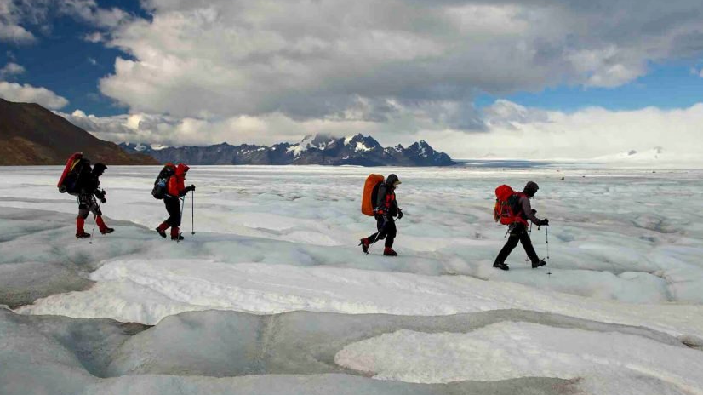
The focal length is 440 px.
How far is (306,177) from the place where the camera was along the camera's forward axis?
7532cm

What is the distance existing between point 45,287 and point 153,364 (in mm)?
3958

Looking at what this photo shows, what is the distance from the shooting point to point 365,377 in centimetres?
463

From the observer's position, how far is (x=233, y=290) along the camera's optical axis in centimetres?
767

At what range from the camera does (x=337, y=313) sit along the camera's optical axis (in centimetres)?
660

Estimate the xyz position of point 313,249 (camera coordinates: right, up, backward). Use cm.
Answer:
(-92, -129, -1102)

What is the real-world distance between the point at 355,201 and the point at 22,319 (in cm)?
1986

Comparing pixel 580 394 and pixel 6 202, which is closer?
pixel 580 394

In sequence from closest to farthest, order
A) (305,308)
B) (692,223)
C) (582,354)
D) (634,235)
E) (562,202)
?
1. (582,354)
2. (305,308)
3. (634,235)
4. (692,223)
5. (562,202)

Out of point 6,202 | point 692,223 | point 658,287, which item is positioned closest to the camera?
point 658,287

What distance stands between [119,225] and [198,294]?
8.28 m

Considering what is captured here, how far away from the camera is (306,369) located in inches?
194

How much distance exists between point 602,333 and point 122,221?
573 inches

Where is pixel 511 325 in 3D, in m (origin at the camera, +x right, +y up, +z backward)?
(2.26, -1.80, -6.15)

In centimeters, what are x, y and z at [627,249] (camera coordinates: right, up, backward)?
(732, -137, -1138)

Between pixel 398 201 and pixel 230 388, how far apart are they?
22290mm

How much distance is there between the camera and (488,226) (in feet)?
53.8

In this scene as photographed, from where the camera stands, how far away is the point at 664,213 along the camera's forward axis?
794 inches

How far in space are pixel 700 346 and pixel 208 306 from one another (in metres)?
6.94

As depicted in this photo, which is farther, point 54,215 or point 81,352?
point 54,215

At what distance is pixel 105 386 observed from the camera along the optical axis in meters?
4.12

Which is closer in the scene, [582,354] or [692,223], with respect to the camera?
[582,354]

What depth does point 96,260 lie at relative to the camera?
941 cm
